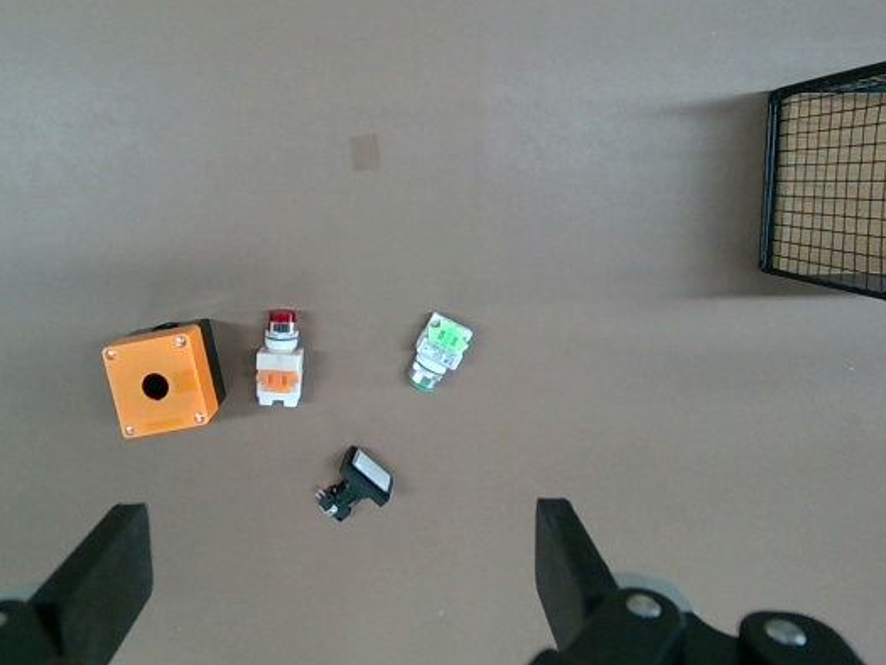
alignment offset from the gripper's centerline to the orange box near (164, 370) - left by 0.168m, down by 0.049m
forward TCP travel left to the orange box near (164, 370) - 0.350m
